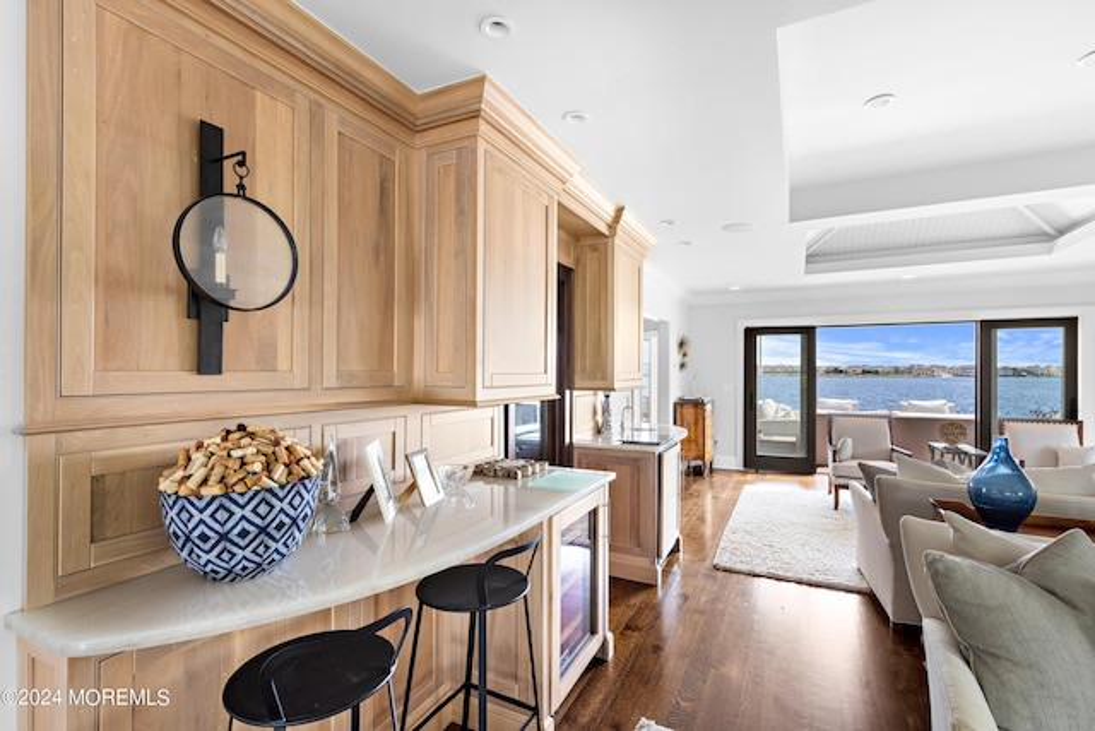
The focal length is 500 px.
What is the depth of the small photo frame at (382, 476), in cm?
168.0
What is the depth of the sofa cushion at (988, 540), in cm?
152.8
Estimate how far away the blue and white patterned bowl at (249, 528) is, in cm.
114.0
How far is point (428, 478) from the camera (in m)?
1.868
